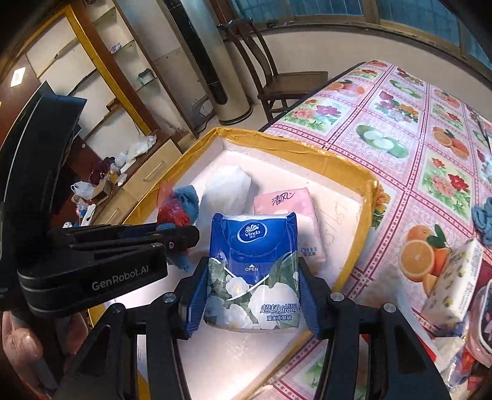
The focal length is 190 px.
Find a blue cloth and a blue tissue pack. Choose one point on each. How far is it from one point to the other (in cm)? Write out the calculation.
Blue cloth: at (187, 193), depth ≈ 17.4 cm
Blue tissue pack: at (253, 274), depth ≈ 9.7 cm
Gap across the image ≈ 8.0 cm
Depth gap = 17.4 - 9.7 = 7.7 cm
Distance = sqrt(gap across the image^2 + depth gap^2) = sqrt(8.0^2 + 7.7^2) = 11.1 cm
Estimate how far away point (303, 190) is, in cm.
17.6
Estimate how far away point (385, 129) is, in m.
0.220
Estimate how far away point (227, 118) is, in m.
1.807
